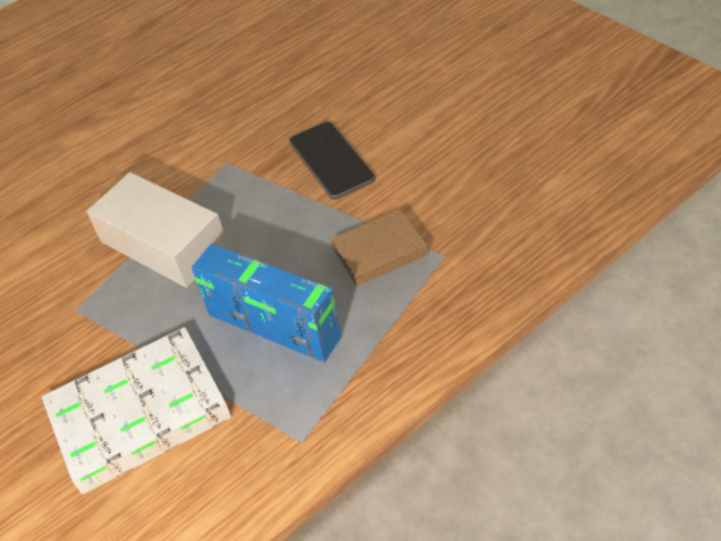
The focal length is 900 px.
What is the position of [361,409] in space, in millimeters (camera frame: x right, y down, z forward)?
(1, 156, 1013)

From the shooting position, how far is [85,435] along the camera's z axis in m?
0.985

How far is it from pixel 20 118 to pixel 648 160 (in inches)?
37.56

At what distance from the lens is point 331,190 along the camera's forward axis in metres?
1.229

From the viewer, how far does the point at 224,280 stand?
1028mm

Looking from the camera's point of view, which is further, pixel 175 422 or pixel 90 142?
pixel 90 142

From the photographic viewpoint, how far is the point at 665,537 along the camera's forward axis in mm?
1704

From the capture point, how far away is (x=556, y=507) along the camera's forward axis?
5.778ft

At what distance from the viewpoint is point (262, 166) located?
128.5 cm

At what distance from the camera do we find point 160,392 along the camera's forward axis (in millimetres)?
1013

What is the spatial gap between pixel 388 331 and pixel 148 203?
1.186ft

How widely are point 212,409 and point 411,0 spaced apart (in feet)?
2.739

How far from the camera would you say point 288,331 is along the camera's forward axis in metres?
1.042

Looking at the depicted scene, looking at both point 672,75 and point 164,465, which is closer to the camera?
point 164,465

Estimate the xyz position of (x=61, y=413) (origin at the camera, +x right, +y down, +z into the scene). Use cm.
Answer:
(-33.8, 16.2, 100.7)

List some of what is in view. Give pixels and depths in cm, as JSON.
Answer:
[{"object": "phone", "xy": [331, 160], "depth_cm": 126.7}, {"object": "box", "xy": [379, 246], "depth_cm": 113.5}]

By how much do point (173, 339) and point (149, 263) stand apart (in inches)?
5.88
